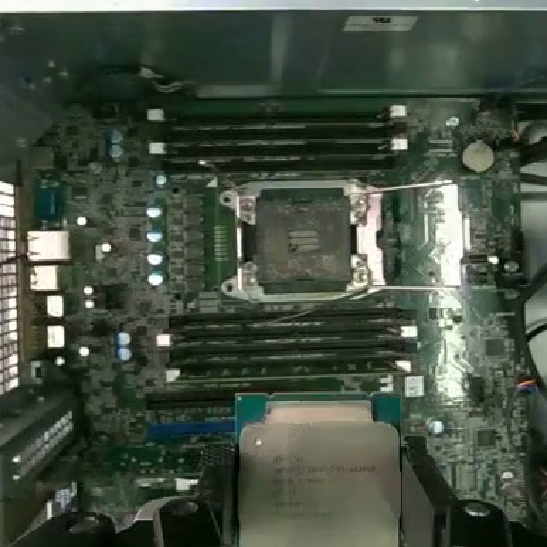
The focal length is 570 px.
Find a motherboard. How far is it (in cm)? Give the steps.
Location: (285, 245)
Edge pixels: (64, 312), (505, 305)
Size in the image = sqrt((505 - 64)^2 + (312 - 305)^2) = 441 px
Real size ≈ 27.6 cm
Distance = focal length * real size / size in the image = 570 * 27.6 / 441 = 35.7 cm
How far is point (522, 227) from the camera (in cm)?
37.8
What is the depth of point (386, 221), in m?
0.36
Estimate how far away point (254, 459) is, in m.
0.15
